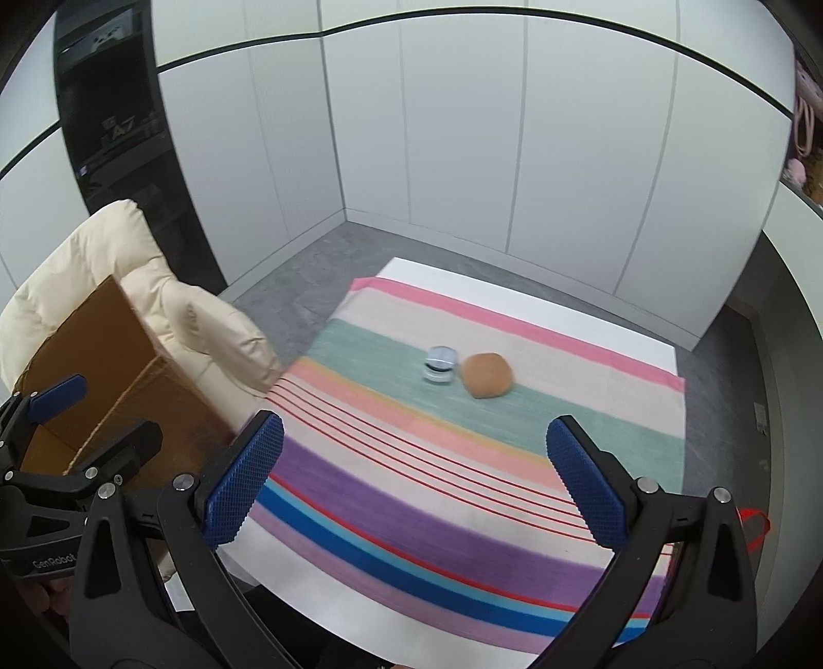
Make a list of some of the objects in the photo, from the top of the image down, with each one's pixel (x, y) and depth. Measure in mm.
1. round brown object: [484, 375]; 385 mm
2. striped tablecloth: [420, 523]; 277 mm

